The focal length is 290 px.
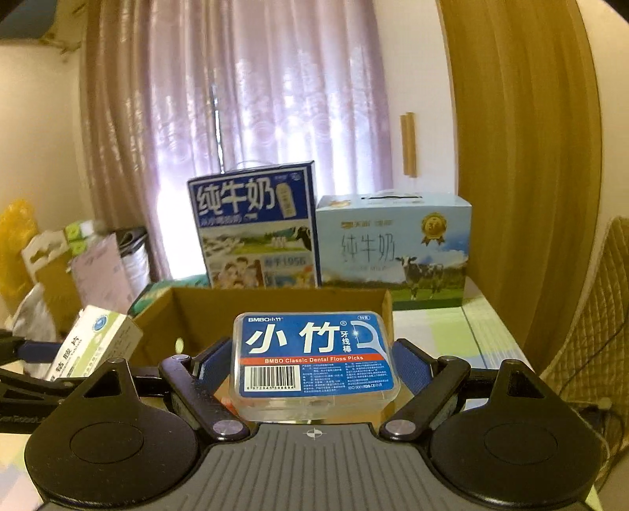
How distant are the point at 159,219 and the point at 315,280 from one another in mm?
1302

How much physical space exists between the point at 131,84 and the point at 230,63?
2.006 ft

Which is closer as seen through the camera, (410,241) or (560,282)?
(410,241)

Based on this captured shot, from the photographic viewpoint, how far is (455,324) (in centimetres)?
47.2

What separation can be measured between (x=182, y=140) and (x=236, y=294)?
1294 millimetres

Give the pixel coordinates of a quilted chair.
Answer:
[590,315]

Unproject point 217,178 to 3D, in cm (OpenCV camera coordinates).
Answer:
(-16.5, -15.8, 47.2)

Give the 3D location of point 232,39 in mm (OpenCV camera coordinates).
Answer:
(-406, -1155, 1095)

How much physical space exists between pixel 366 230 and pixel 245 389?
0.407 metres

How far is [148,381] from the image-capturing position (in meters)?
0.077

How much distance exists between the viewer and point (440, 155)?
25.11 inches

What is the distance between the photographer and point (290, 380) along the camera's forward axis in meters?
0.115

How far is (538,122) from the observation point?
0.467m

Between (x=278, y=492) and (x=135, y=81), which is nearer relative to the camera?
(x=278, y=492)

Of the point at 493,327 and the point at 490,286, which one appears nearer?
the point at 493,327

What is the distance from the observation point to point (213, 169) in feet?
4.464

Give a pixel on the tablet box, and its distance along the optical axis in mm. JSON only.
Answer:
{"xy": [92, 346], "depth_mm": 171}

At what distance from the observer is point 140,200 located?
1429 millimetres

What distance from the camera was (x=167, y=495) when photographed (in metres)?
0.034
